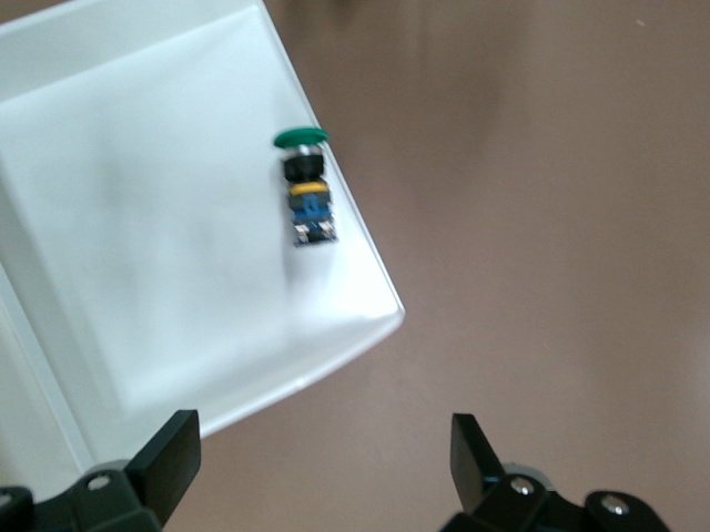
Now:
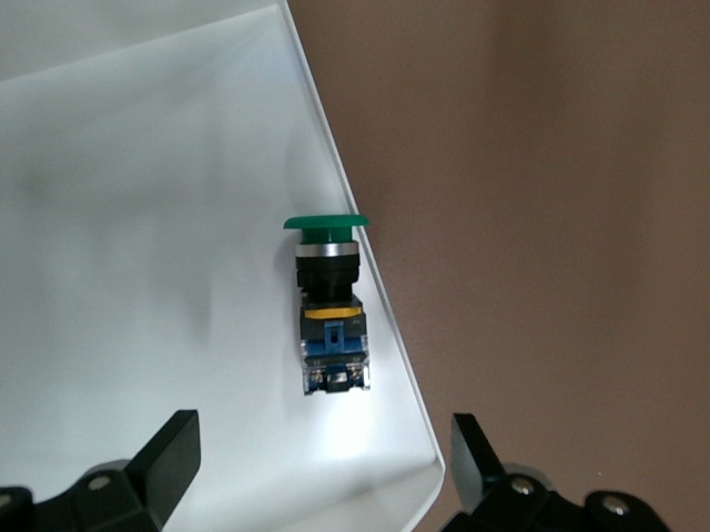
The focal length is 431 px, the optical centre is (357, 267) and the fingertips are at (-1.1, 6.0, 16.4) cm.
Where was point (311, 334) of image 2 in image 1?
[295, 205]
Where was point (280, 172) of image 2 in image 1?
[268, 112]
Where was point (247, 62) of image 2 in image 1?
[239, 43]
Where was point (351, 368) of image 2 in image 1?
[324, 228]
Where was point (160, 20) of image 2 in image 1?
[177, 22]
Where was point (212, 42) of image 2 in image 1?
[215, 33]
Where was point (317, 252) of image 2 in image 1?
[295, 154]
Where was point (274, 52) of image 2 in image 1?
[256, 35]
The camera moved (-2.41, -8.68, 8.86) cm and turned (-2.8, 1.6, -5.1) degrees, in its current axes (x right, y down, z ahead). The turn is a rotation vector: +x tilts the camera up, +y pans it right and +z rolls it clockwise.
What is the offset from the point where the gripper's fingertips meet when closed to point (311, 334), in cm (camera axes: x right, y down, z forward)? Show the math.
In image 1: (295, 205)
Lens distortion: small
Corrected for the turn = (295, 205) rotated by (2.8, -1.6, 5.1) degrees = (289, 177)
Shift in y = 177 - 334 = -157 px
Pixels from centre = 177 - 267 = -90 px
Depth = (focal length * move down - pixels from centre * move ahead) / shift = (431 * (-8.68) - (-90) * 8.86) / (-157) = (-3741.08 - (-797.4)) / (-157) = -2943.68 / (-157) = 18.7 cm
Right of the camera = (x - centre x) * depth / focal length = (311 - 357) * 18.7 / 431 = -2.0 cm
Down from the camera = (y - centre y) * depth / focal length = (334 - 267) * 18.7 / 431 = 2.9 cm
Offset = (right, down, depth) - fingertips = (-2.0, 2.9, 18.7) - (-1.1, 6.0, 16.4) = (-0.9, -3.1, 2.3) cm
If I closed now, would that point be between the fingertips? no
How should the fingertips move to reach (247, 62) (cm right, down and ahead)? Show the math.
In image 1: (239, 43)
Lens distortion: small
Corrected for the turn = (239, 43) rotated by (2.8, -1.6, 5.1) degrees = (245, 3)
Shift in y = 3 - 62 = -59 px
Pixels from centre = 3 - 267 = -264 px
Depth = (focal length * move down - pixels from centre * move ahead) / shift = (431 * (-8.68) - (-264) * 8.86) / (-59) = (-3741.08 - (-2339.04)) / (-59) = -1402.04 / (-59) = 23.8 cm
Right of the camera = (x - centre x) * depth / focal length = (247 - 357) * 23.8 / 431 = -6.1 cm
Down from the camera = (y - centre y) * depth / focal length = (62 - 267) * 23.8 / 431 = -11.3 cm
Offset = (right, down, depth) - fingertips = (-6.1, -11.3, 23.8) - (-1.1, 6.0, 16.4) = (-5.0, -17.3, 7.4) cm
If I closed now, would that point be between the fingertips? no
